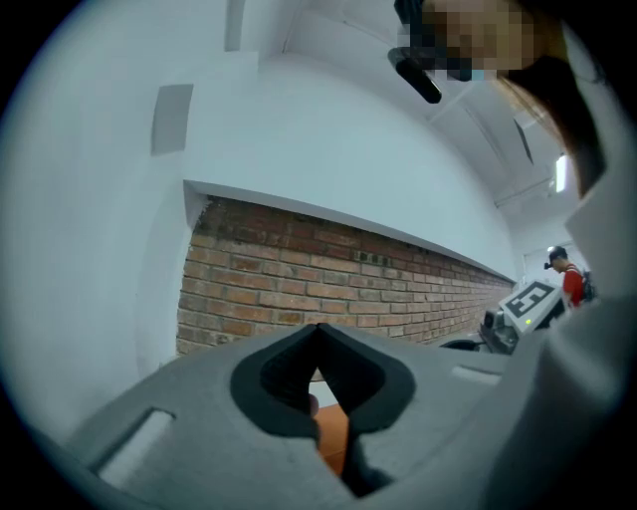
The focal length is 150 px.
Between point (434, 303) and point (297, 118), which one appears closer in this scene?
point (297, 118)

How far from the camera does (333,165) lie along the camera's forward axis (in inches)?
21.97

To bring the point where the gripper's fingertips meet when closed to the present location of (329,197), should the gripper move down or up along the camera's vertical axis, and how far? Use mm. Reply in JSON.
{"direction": "up", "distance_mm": 250}

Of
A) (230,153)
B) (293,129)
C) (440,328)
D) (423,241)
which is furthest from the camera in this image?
(440,328)

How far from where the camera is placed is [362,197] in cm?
57.2

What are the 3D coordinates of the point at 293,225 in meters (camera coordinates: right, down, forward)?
(-0.106, -0.111, 0.615)

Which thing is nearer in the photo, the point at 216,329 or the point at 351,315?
the point at 216,329

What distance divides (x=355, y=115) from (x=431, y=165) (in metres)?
0.680

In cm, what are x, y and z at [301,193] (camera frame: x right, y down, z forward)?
(-5.9, -19.8, 48.7)

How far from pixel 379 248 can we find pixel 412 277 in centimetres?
28.4

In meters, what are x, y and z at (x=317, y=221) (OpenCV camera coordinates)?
(-0.007, -0.135, 0.653)

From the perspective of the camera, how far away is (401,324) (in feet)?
2.265

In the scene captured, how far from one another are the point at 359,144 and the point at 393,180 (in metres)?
0.247

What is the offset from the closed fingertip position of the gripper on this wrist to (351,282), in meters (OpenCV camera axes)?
(0.139, 0.080, 0.538)

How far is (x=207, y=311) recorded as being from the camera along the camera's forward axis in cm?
44.8

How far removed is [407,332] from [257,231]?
902 mm

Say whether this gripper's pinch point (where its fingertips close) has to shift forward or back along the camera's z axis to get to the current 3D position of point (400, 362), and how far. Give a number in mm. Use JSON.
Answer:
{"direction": "back", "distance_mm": 61}

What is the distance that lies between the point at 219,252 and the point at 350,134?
81.3 centimetres

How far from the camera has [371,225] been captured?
1.976 feet

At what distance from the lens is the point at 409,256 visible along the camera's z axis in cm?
79.9

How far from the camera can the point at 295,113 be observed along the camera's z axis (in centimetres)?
55.9

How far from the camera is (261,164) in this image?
1.505 feet

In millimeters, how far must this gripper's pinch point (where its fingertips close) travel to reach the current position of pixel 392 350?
58

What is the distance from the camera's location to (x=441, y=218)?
30.10 inches

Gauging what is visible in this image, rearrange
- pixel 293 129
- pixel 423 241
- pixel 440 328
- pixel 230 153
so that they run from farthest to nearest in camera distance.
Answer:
pixel 440 328
pixel 423 241
pixel 293 129
pixel 230 153

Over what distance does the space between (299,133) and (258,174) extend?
0.931ft

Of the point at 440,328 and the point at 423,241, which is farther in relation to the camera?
the point at 440,328
